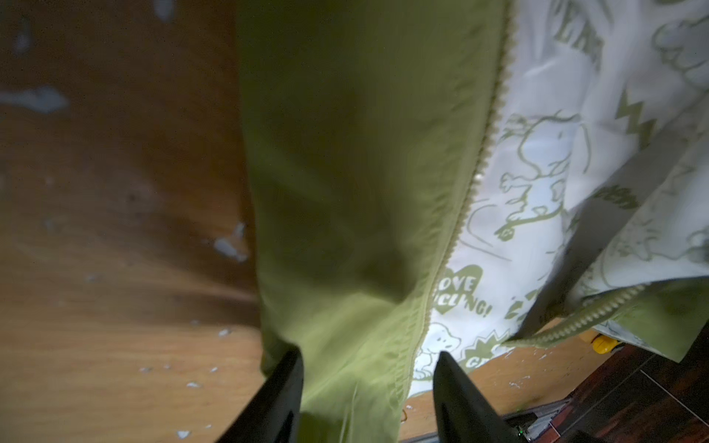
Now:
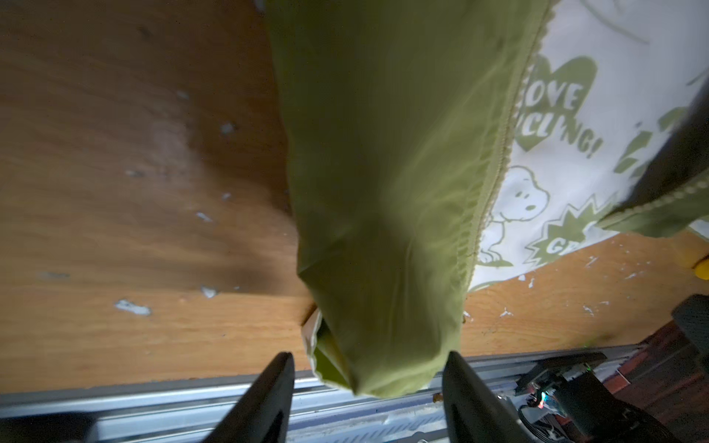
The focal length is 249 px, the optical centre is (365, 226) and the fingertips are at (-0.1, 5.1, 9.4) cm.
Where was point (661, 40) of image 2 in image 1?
[519, 259]
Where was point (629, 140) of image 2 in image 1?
[509, 305]
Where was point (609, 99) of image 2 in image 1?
[492, 285]
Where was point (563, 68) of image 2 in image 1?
[461, 270]
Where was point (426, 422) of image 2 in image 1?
out of view
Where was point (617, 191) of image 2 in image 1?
[510, 327]
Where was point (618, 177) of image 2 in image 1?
[508, 321]
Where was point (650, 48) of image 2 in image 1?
[513, 263]
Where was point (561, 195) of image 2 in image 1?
[470, 336]
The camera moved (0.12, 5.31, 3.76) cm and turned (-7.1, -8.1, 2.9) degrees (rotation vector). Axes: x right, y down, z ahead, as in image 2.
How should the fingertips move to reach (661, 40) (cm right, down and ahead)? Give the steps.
Match in image 1: (519, 259)
Lens distortion: small
Corrected for the turn = (519, 259) rotated by (7.1, 8.1, -2.9) degrees = (572, 220)
Shift in y = 220 - 40 = 180 px
Pixels from centre = 220 - 226 = -6 px
Depth = (focal length × move down - pixels from centre × move ahead) / shift = (249 × 5.31 - (-6) × 3.76) / 180 = (1322.19 - (-22.56)) / 180 = 1344.75 / 180 = 7.5 cm
Right of the camera ≈ 8.9 cm
Down from the camera ≈ -5.3 cm
From the fingertips = (right, down, depth) - fingertips = (8.9, -5.3, 7.5) - (-0.1, 5.1, 9.4) = (9.0, -10.4, -1.9) cm
Would the fingertips close on that exact spot? no
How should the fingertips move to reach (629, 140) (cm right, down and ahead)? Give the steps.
Match in image 1: (509, 305)
Lens distortion: small, but non-square pixels can throw off triangulation
Depth by eye ≈ 9.9 cm
Right of the camera ≈ 10.5 cm
Down from the camera ≈ -3.2 cm
From the fingertips = (right, down, depth) - fingertips = (10.5, -3.2, 9.9) - (-0.1, 5.1, 9.4) = (10.6, -8.3, 0.5) cm
Would the fingertips close on that exact spot? no
